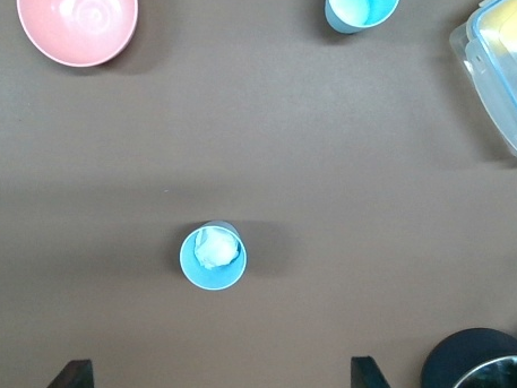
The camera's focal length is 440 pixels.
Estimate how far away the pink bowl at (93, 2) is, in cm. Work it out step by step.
Physical span ≈ 13.4 cm
Edges: (17, 2), (137, 2)
Span in pixels = 137 - 17 = 120 px
Distance = focal length * physical span / span in pixels = 440 * 13.4 / 120 = 49.1 cm
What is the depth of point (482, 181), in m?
0.569
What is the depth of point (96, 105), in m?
0.554
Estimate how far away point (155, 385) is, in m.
0.624
